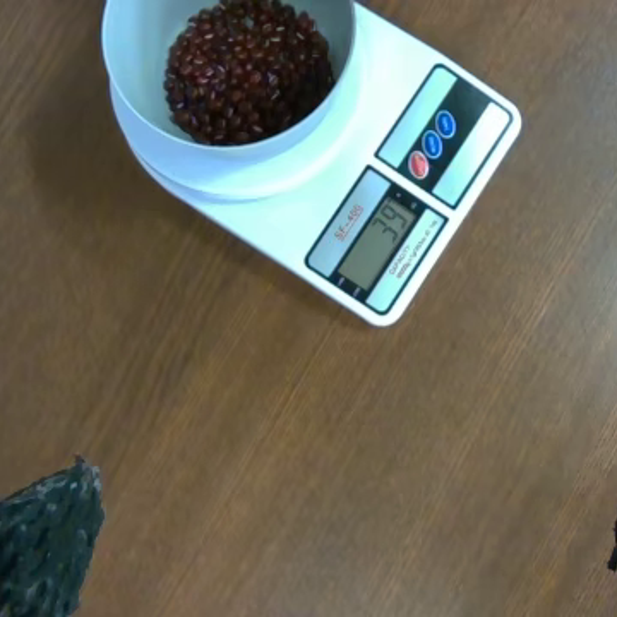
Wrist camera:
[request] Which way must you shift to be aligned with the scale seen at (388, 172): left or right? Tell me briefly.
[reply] The scale lies to the gripper's right.
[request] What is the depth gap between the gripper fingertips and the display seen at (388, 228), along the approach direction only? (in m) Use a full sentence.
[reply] The gripper's remaining advance to be level with the display seen at (388, 228) is 0.233m.
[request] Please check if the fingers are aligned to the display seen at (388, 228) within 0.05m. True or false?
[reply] True.
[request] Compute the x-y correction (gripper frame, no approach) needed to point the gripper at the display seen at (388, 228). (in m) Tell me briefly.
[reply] Shift 0.012m right and 0.026m down.
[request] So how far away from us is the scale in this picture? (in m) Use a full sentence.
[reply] The estimated depth of the scale from the camera is 0.317m.
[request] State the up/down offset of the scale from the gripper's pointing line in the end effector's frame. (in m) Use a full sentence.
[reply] The up/down offset of the scale from the tool axis, in the gripper's frame, is 0.003m up.
